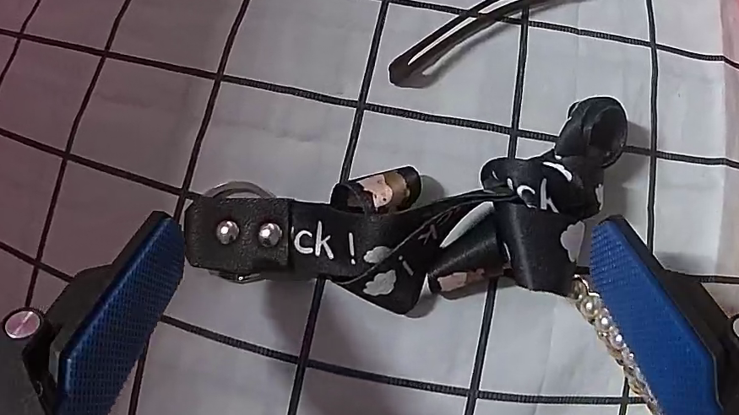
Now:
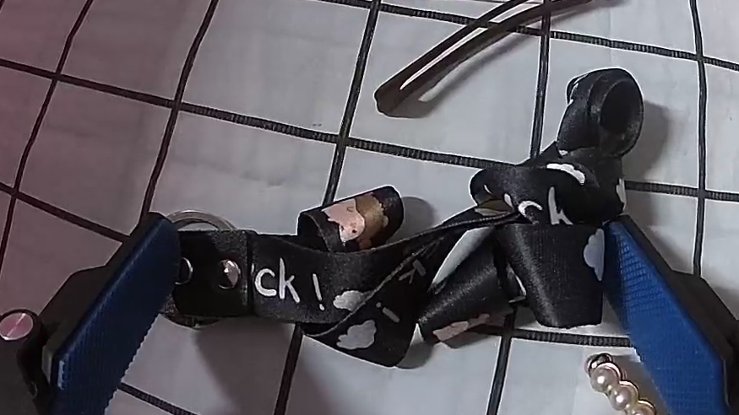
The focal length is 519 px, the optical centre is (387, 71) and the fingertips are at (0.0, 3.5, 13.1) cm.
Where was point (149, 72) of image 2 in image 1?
[194, 50]
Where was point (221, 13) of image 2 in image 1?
[256, 2]
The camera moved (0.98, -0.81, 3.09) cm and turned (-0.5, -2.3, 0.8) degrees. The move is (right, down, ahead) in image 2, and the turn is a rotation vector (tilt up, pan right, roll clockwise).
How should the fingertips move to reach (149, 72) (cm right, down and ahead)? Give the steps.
Match in image 1: (194, 50)
Lens distortion: too large to triangulate
Estimated depth ≈ 13.8 cm
Right of the camera ≈ -6.8 cm
Down from the camera ≈ 0.0 cm
From the fingertips = (right, down, depth) - fingertips = (-6.8, 0.0, 13.8) - (0.0, 3.5, 13.1) = (-6.8, -3.5, 0.7) cm
Would closing now pinch that exact spot? no
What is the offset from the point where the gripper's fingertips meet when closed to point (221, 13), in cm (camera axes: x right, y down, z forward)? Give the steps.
Match in image 1: (256, 2)
Lens distortion: small
Corrected for the turn = (256, 2) rotated by (0.5, 2.3, -0.8) degrees = (277, 0)
Disparity in x = 277 - 221 = 56 px
Pixels from centre = 277 - 387 = -110 px
Depth = (focal length × move right - pixels from centre × move ahead) / disparity = (519 × 0.98 - (-110) × 3.09) / 56 = (508.62 - (-339.9)) / 56 = 848.52 / 56 = 15.2 cm
Right of the camera ≈ -5.1 cm
Down from the camera ≈ -1.8 cm
From the fingertips = (right, down, depth) - fingertips = (-5.1, -1.8, 15.2) - (0.0, 3.5, 13.1) = (-5.1, -5.3, 2.1) cm
Would closing now pinch that exact spot? no
